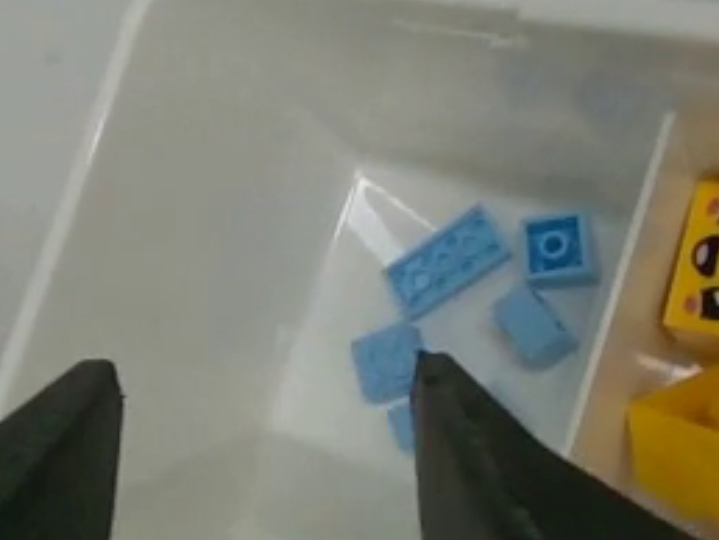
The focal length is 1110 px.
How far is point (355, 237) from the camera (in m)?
0.301
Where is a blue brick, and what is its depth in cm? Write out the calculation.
Position in the image: (461, 251)
Edge pixels: (396, 296), (498, 228)
Size in pixels = √((498 − 396)² + (296 − 228)²) = 123 px
Real size ≈ 3.2 cm
Depth = focal length × real size / size in pixels = 1110 × 3.2 / 123 = 28.9 cm
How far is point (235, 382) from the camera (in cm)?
28.6
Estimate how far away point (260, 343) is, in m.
0.291
